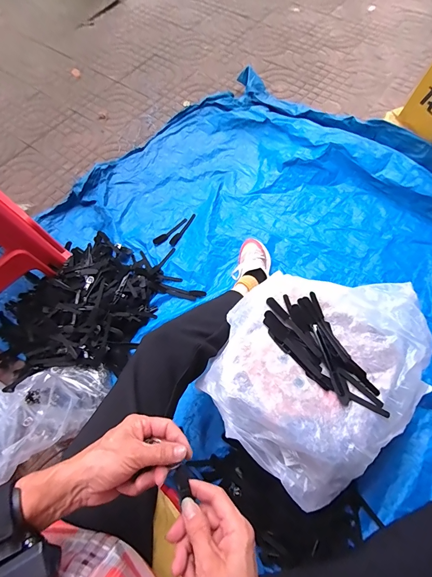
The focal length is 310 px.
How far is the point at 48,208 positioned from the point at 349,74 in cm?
141.2

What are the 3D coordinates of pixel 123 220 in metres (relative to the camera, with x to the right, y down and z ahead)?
(-0.316, -0.233, 1.073)

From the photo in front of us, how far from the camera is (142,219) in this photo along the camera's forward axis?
42.66 inches

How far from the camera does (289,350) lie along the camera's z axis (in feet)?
1.921

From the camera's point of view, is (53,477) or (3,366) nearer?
(53,477)

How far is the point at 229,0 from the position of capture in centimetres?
178.9

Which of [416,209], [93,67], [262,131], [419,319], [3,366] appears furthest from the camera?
[93,67]

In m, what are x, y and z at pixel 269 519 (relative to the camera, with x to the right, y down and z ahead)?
(0.111, 0.478, 0.648)

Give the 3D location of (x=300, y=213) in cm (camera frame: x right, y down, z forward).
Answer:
(28.4, -25.1, 104.8)

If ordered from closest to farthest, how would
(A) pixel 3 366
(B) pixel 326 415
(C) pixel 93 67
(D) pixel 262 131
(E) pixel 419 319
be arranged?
(B) pixel 326 415
(E) pixel 419 319
(A) pixel 3 366
(D) pixel 262 131
(C) pixel 93 67

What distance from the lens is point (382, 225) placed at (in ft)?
3.320

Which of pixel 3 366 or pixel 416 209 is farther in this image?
pixel 416 209

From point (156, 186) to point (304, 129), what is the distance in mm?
578

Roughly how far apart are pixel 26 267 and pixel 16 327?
17.2cm

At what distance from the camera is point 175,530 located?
304 mm

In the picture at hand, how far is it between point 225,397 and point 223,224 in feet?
2.061

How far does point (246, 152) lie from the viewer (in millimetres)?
1199

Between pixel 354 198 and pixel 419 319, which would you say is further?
pixel 354 198

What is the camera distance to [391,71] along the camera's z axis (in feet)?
4.613

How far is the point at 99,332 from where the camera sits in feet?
2.690

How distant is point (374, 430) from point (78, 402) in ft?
2.116

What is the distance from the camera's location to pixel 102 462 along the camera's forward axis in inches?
12.20

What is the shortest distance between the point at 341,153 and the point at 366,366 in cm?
79.2
